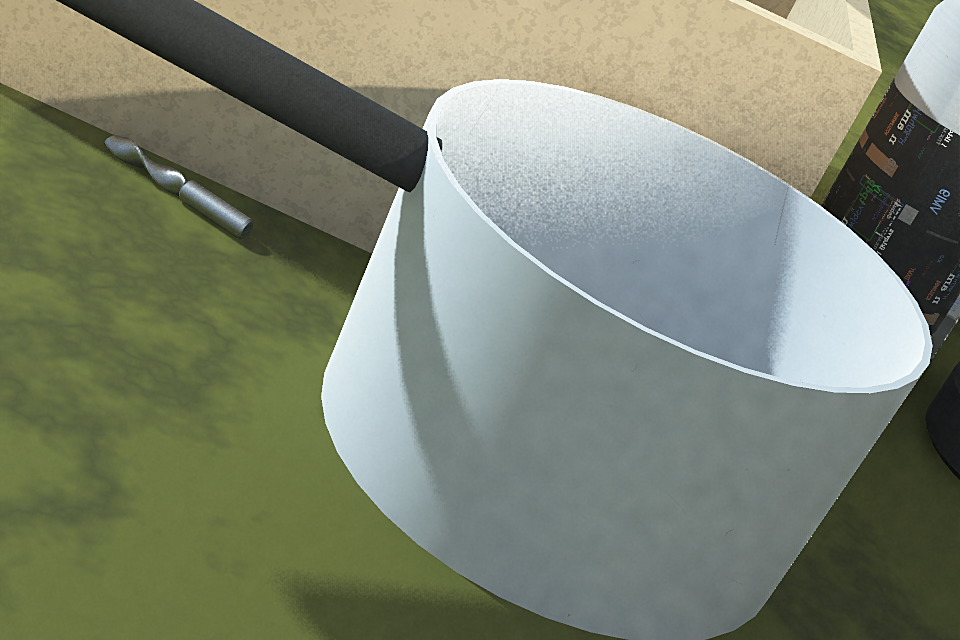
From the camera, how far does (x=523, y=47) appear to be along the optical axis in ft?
2.271

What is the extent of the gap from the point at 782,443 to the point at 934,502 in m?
0.251

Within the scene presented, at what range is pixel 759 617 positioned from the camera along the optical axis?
2.048ft

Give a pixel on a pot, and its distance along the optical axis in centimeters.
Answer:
[554,384], 53.2 centimeters

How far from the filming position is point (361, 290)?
0.615m

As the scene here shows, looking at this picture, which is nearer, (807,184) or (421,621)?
(421,621)

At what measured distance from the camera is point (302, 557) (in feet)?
1.787

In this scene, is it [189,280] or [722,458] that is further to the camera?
[189,280]

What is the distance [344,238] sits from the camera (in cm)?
74.3

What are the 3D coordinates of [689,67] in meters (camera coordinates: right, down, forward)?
(0.086, -0.104, 0.685)

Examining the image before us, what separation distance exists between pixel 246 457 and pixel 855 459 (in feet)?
0.692

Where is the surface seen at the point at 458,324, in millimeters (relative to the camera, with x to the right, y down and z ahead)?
(-7, 1, 548)

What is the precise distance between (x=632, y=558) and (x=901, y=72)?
11.87 inches

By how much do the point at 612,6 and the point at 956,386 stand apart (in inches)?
10.56

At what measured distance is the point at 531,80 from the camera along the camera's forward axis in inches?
27.48

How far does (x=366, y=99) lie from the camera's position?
0.569m

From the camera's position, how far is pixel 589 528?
0.551 metres

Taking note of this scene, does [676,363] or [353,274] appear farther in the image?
[353,274]
